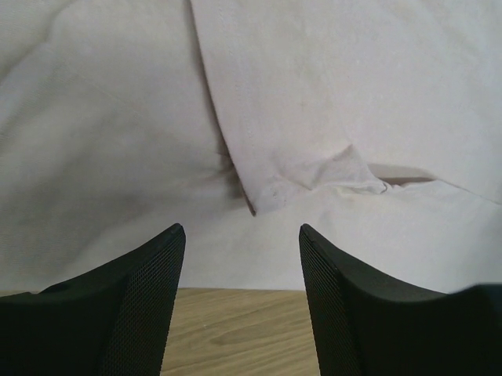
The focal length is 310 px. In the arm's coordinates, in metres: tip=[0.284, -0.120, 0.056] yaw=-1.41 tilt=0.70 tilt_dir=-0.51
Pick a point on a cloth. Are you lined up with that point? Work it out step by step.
Cloth: at (114, 153)
Spot straight below the gripper: (209, 201)
Gap right in the picture ≈ -0.048 m
Gap up in the picture ≈ 0.036 m
Picture right, in the arm's axes = (cos(yaw), sin(yaw)) = (cos(-1.41), sin(-1.41)) = (0.160, -0.987)
Picture up, in the arm's axes = (-sin(yaw), cos(yaw)) = (0.987, 0.160)
Move = gap right * picture right + gap up * picture up = -0.048 * (0.160, -0.987) + 0.036 * (0.987, 0.160) = (0.028, 0.053) m
Target = tip + move = (0.284, -0.120) + (0.028, 0.053) = (0.312, -0.067) m
Distance to move = sqrt(0.028^2 + 0.053^2) = 0.060 m
Lined up (within 0.02 m)? 0.060 >= 0.02, so no
